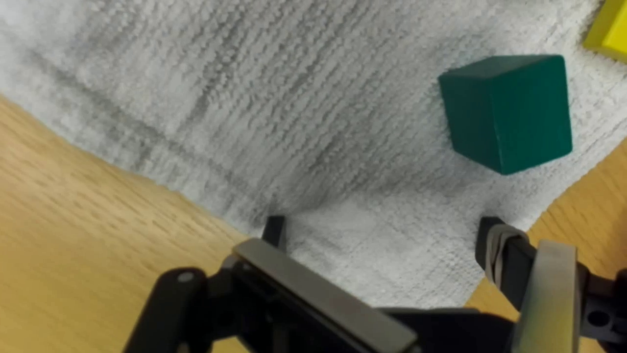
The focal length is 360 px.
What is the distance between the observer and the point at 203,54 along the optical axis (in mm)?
132

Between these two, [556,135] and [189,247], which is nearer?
[556,135]

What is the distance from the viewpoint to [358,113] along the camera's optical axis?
14.2 cm

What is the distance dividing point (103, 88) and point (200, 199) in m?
0.06

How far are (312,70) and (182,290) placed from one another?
0.09m

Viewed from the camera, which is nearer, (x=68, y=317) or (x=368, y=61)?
(x=368, y=61)

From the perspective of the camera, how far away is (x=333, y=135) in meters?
0.14

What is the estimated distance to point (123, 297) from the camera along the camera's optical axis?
0.557 ft

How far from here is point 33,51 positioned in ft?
0.41

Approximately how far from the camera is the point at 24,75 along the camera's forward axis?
4.96 inches

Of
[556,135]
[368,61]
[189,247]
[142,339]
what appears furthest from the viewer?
[189,247]

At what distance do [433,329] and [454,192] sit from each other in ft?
0.27

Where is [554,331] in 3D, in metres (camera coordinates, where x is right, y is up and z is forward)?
(0.052, -0.033, 0.077)

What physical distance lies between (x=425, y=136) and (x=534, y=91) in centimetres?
4.5

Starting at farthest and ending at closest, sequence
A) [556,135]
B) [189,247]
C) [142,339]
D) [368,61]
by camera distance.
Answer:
[189,247] > [368,61] > [556,135] > [142,339]

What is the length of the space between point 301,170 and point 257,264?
0.05 m

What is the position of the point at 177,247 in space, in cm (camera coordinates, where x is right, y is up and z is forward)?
(-6.2, -3.1, 16.2)

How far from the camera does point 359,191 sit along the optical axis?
154 millimetres

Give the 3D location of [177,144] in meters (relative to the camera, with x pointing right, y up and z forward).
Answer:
(-0.055, 0.013, 0.143)

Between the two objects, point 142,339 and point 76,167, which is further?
point 76,167

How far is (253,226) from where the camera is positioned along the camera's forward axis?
0.516 ft

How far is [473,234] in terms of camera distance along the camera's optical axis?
16.4cm

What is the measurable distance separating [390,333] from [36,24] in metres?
0.15
